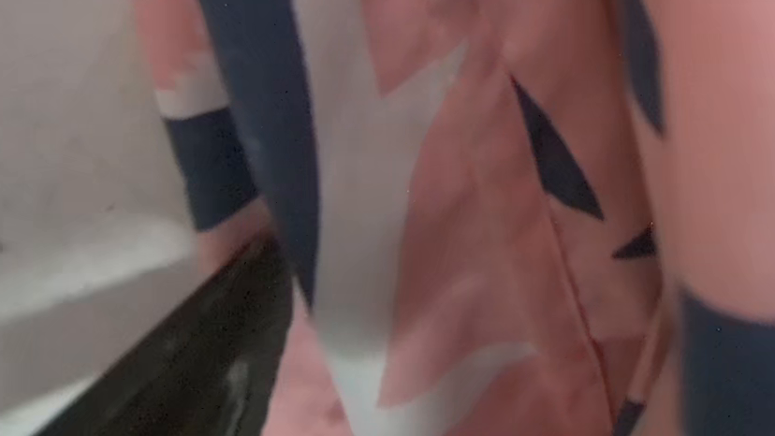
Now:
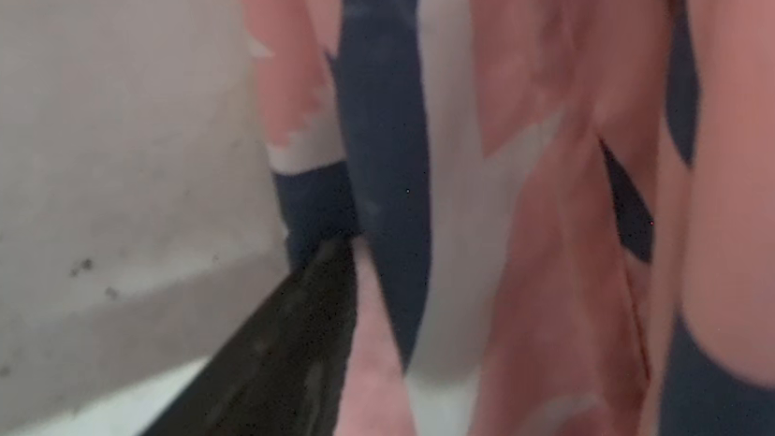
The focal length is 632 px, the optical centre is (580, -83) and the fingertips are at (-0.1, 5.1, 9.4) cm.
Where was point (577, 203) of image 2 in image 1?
[488, 144]
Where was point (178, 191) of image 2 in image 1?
[63, 139]
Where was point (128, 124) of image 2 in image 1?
[3, 70]
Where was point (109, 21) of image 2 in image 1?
out of view
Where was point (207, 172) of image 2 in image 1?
[94, 120]
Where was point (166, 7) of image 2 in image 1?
out of view
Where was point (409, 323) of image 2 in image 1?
[306, 266]
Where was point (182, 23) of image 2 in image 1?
out of view
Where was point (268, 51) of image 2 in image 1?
out of view
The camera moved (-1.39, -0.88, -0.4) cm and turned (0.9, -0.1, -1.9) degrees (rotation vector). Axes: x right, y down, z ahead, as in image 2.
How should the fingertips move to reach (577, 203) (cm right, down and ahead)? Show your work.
In image 1: (488, 144)
Lens distortion: small
Corrected for the turn = (488, 144) rotated by (-0.9, 0.1, 1.9) degrees = (481, 152)
Disparity in x = 481 - 577 = -96 px
Pixels from centre = 481 - 580 = -99 px
Depth = (focal length * move right - pixels from centre * move ahead) / disparity = (632 * (-1.39) - (-99) * (-0.4)) / (-96) = (-878.48 - 39.6) / (-96) = -918.08 / (-96) = 9.6 cm
Right of the camera ≈ -0.1 cm
Down from the camera ≈ 4.1 cm
From the fingertips = (right, down, depth) - fingertips = (-0.1, 4.1, 9.6) - (-0.1, 5.1, 9.4) = (0.0, -1.0, 0.2) cm
Between the fingers? maybe
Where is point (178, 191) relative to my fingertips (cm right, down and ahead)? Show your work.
In image 1: (63, 139)
Lens distortion: small
Corrected for the turn = (63, 139) rotated by (-0.9, 0.1, 1.9) degrees = (55, 133)
Disparity in x = 55 - 178 = -123 px
Pixels from centre = 55 - 580 = -525 px
Depth = (focal length * move right - pixels from centre * move ahead) / disparity = (632 * (-1.39) - (-525) * (-0.4)) / (-123) = (-878.48 - 210) / (-123) = -1088.48 / (-123) = 8.8 cm
Right of the camera ≈ -5.6 cm
Down from the camera ≈ 3.6 cm
From the fingertips = (right, down, depth) - fingertips = (-5.6, 3.6, 8.8) - (-0.1, 5.1, 9.4) = (-5.5, -1.5, -0.6) cm
Between the fingers? no
